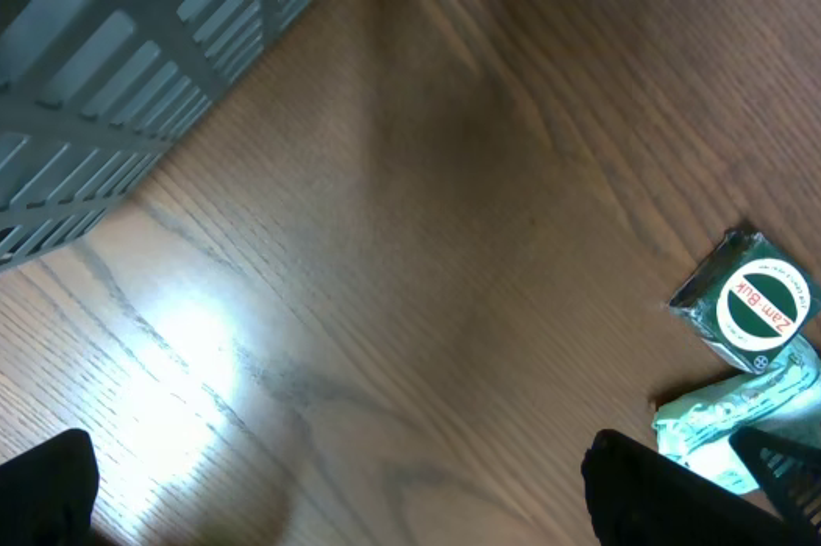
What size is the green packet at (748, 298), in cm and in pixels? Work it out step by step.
Physical size ~ 6.6 cm
Edges: (707, 344), (787, 256)
Apparent size = sqrt((787 - 707)**2 + (344 - 256)**2) = 119 px
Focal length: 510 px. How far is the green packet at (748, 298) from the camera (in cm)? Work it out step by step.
Distance from the camera = focal length * physical size / apparent size = 510 * 6.6 / 119 = 28.3 cm
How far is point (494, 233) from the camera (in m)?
0.310
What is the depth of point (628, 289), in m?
0.319
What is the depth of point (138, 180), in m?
0.278
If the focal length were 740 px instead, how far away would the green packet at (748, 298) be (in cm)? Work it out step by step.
Distance from the camera = focal length * physical size / apparent size = 740 * 6.6 / 119 = 41.0 cm
